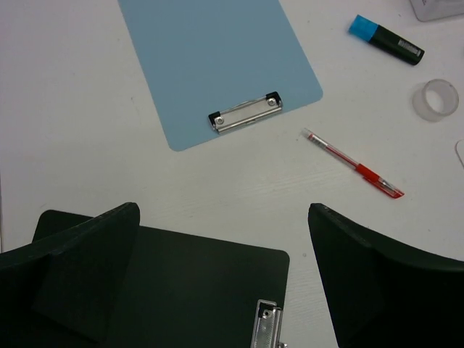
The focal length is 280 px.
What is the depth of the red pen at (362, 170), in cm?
34.8
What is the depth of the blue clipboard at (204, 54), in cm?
39.5
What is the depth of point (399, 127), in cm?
37.0
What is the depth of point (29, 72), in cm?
38.1
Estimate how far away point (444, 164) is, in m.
0.360
